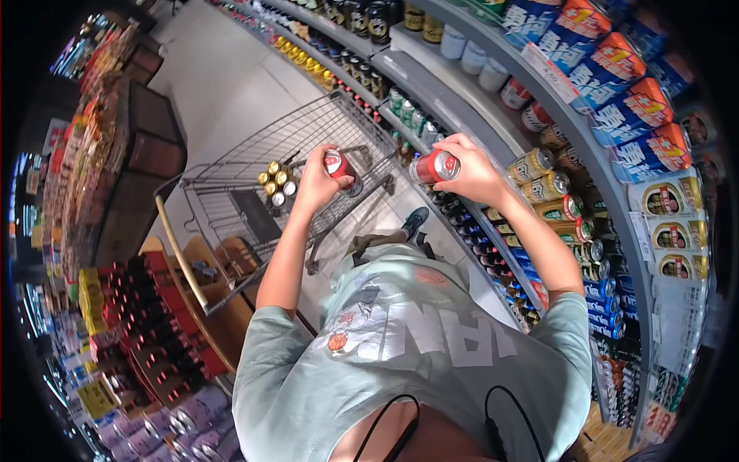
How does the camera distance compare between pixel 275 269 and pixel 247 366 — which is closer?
pixel 247 366

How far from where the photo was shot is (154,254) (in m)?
0.69

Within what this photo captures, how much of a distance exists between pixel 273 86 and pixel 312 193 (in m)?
1.77

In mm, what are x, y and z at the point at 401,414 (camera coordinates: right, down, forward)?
(27, 161, 171)

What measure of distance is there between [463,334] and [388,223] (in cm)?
124.0

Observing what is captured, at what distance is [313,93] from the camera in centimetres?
139.7

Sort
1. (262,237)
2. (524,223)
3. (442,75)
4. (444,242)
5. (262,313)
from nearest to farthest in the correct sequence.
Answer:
(524,223)
(262,313)
(442,75)
(262,237)
(444,242)

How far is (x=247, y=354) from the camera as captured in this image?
0.29m

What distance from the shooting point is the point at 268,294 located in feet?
1.27

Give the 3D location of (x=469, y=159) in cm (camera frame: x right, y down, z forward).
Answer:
(15.4, -12.5, 33.3)

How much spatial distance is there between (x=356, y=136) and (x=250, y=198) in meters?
0.55

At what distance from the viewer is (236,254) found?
4.205ft

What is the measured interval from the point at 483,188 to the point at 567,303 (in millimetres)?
235

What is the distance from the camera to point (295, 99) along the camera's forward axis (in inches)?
57.62

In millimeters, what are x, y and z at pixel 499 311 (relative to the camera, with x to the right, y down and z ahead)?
(869, 489, 1377)

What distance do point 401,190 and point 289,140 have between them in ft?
2.56

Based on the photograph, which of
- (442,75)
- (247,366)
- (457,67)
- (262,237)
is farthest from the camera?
(262,237)

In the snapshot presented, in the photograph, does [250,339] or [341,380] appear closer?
[341,380]

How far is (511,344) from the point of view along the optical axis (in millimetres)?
244

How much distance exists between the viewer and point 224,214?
0.75m

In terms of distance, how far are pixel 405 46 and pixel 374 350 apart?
0.78 m

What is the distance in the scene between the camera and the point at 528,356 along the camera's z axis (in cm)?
21.6

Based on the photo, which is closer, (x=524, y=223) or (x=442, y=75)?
(x=524, y=223)
